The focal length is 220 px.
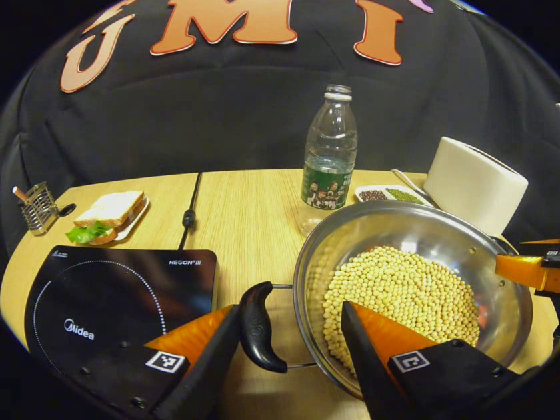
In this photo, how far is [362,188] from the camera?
0.42m

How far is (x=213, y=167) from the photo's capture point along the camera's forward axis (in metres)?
0.54

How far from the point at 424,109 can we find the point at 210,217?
2.268 feet

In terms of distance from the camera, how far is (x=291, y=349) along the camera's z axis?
0.17 metres

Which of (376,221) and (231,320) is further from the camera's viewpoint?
(376,221)

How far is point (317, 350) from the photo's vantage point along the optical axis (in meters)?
0.10

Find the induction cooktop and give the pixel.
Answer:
(115,299)

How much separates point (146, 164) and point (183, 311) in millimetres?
522

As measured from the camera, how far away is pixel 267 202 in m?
0.39

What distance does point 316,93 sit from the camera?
17.35 inches

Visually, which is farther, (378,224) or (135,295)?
(378,224)

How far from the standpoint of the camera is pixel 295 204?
389mm

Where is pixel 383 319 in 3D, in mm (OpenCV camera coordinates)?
(65, 79, 105)

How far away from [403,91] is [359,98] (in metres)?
0.16

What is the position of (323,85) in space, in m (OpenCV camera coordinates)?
(0.104, -0.348, 0.428)

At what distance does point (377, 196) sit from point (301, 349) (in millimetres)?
338

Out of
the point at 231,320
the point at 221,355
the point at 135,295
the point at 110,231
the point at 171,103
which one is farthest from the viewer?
the point at 171,103

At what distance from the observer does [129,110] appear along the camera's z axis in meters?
0.39
